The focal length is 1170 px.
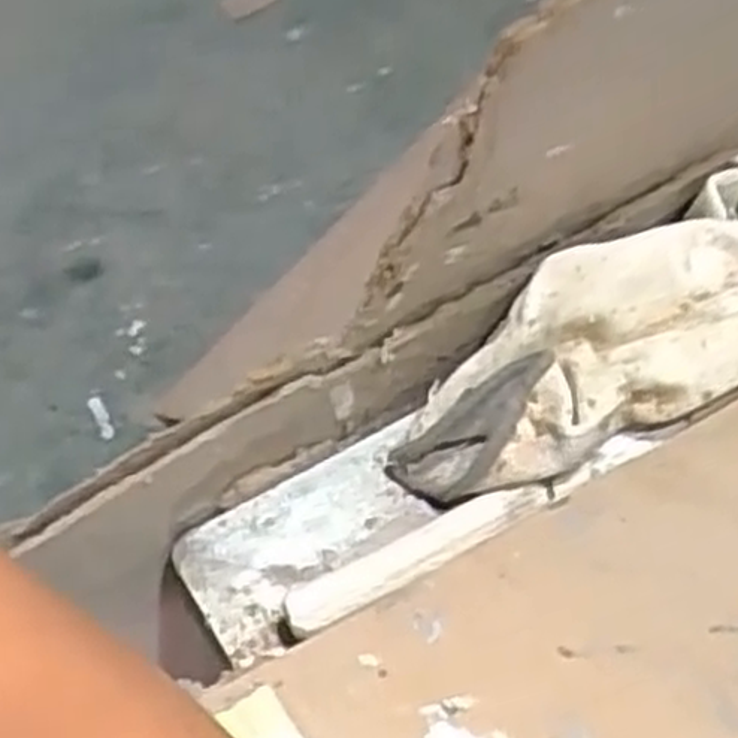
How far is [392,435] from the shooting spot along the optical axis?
0.376 m

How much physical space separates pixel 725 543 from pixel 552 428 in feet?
0.193

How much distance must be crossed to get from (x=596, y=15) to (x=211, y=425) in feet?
0.490

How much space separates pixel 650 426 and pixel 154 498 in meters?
0.152

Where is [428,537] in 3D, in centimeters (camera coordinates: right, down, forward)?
(1.7, 4.9, 34.0)

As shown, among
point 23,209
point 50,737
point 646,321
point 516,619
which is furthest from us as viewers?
point 23,209

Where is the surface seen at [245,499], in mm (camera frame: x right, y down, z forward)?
(-39, 41, 365)

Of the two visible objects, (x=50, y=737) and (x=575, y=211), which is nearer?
(x=50, y=737)

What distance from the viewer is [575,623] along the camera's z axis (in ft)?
1.021

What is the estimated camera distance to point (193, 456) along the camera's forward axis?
0.335 m

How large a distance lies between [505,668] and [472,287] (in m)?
0.124

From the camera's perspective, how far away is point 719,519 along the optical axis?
33.7 centimetres

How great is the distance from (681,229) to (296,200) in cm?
103.2

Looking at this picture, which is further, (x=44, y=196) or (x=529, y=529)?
(x=44, y=196)

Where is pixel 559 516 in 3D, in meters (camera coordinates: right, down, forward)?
(0.054, 0.042, 0.333)

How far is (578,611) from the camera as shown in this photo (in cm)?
31.4

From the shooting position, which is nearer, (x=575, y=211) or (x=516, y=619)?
(x=516, y=619)

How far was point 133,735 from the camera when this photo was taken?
0.174m

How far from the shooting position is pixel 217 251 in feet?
4.405

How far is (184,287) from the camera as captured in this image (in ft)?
4.328

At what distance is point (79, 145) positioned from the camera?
1.448m

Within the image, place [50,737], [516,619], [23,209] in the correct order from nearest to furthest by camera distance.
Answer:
[50,737]
[516,619]
[23,209]

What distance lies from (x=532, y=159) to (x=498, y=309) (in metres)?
0.059
